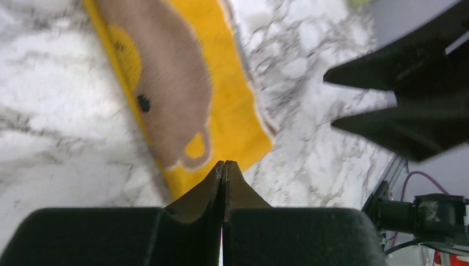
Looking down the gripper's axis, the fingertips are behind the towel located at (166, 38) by 8.5 cm.
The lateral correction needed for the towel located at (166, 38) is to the left.
